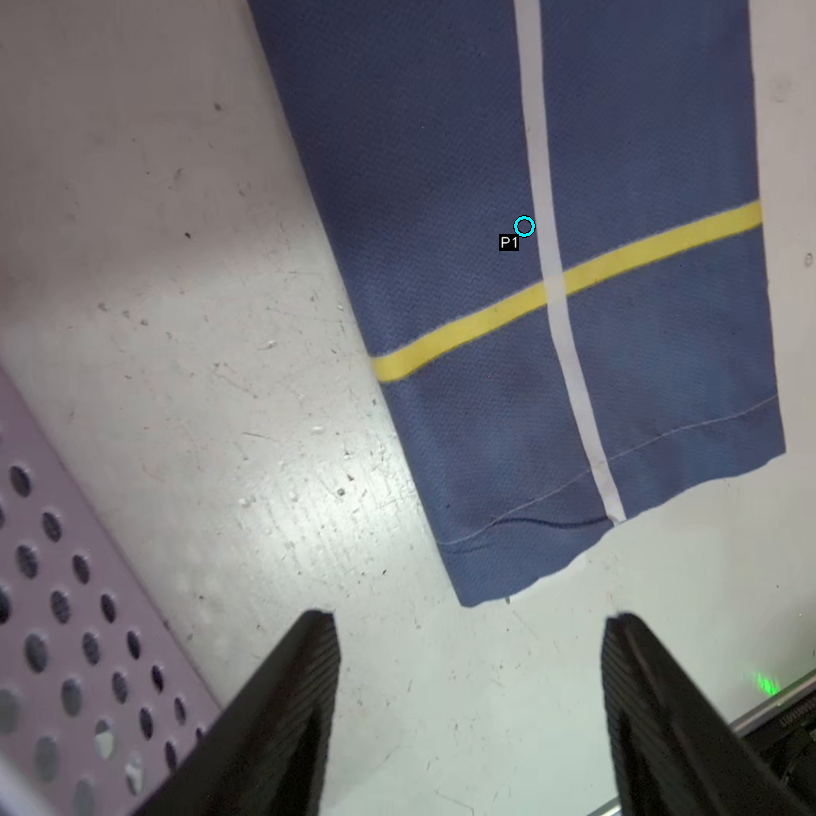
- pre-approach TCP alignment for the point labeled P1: 1 in to the right, then 2 in up
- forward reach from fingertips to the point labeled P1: 5 in
